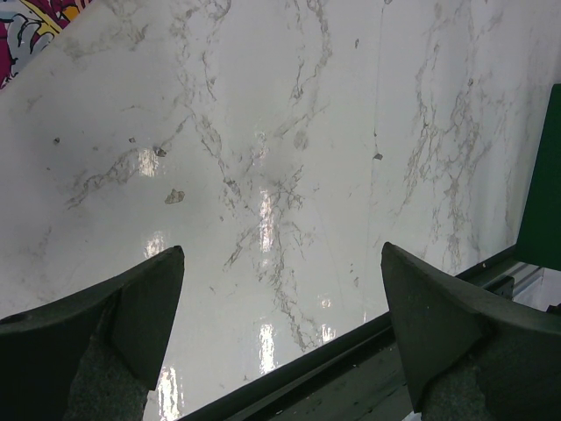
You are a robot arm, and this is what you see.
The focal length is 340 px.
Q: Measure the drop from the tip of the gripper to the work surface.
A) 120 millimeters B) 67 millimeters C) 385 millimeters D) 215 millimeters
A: B
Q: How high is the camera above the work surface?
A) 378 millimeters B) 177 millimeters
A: B
